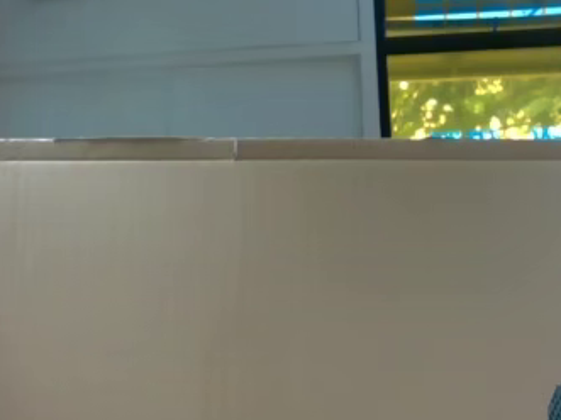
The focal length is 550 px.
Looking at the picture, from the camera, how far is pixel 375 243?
0.827 meters

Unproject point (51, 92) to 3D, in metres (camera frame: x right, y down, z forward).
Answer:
(-1.070, -0.550, 2.543)

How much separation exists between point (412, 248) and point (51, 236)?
1.788 ft

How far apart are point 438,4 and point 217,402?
224.0 centimetres

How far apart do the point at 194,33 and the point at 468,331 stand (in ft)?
6.788

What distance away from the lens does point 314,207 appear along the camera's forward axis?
32.73 inches

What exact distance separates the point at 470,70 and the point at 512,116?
280 mm

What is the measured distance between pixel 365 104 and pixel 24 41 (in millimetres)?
1624

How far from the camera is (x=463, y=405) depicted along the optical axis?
0.809 metres

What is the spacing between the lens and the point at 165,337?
2.679ft

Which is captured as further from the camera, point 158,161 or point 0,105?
point 0,105

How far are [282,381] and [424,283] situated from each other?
25.7cm

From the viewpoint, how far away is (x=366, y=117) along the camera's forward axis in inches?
94.32

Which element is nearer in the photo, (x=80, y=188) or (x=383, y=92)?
(x=80, y=188)

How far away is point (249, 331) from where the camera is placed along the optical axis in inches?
32.17

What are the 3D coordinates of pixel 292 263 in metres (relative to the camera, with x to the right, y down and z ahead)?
(0.017, 0.080, 0.824)

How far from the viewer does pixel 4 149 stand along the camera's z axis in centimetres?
83.3

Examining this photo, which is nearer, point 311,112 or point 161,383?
point 161,383

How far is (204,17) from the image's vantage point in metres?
2.506

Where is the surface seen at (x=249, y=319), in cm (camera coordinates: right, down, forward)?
(-4.6, 16.3, 81.8)

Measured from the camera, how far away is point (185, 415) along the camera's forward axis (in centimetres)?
80.9
